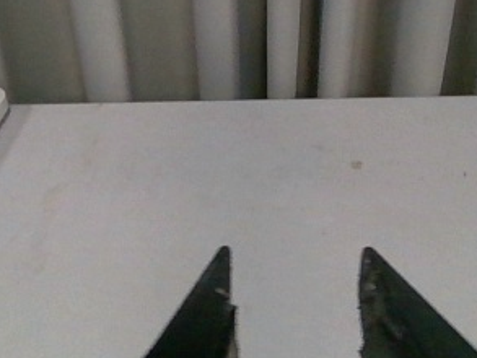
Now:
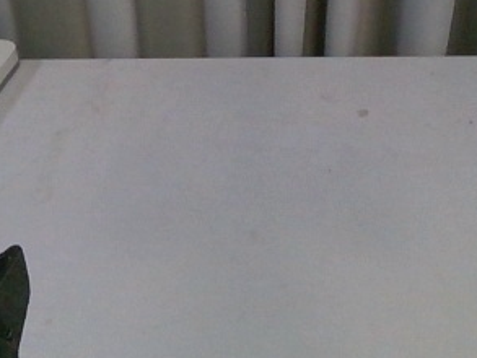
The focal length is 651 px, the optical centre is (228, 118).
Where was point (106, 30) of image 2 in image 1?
[97, 68]
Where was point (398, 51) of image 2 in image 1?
[391, 88]
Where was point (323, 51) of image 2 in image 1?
[316, 87]
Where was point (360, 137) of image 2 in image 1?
[354, 193]
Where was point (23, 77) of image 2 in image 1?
[13, 126]
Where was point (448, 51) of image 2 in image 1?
[442, 86]
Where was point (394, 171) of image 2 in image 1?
[388, 233]
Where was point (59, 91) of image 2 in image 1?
[50, 141]
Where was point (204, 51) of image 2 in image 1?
[196, 88]
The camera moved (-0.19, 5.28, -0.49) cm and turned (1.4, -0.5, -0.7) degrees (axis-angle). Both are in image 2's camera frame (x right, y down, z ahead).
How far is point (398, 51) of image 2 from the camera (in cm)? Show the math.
Match in image 1: (391, 88)
Lens distortion: small
With the camera's turn undone = (391, 88) rotated by (-1.4, 0.5, 0.7) degrees = (397, 106)
Parallax in y = 106 − 51 = 55 px
Pixels from centre = 106 − 118 = -12 px
Depth = (focal length × move down − pixels from centre × move ahead) / parallax = (651 × 5.28 − (-12) × (-0.49)) / 55 = (3437.28 − 5.88) / 55 = 3431.4 / 55 = 62.4 cm
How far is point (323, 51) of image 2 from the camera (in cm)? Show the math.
Match in image 1: (316, 87)
Lens distortion: small
With the camera's turn undone = (316, 87) rotated by (-1.4, 0.5, 0.7) degrees = (322, 104)
Parallax in y = 104 − 51 = 53 px
Pixels from centre = 104 − 118 = -14 px
Depth = (focal length × move down − pixels from centre × move ahead) / parallax = (651 × 5.28 − (-14) × (-0.49)) / 53 = (3437.28 − 6.86) / 53 = 3430.42 / 53 = 64.7 cm
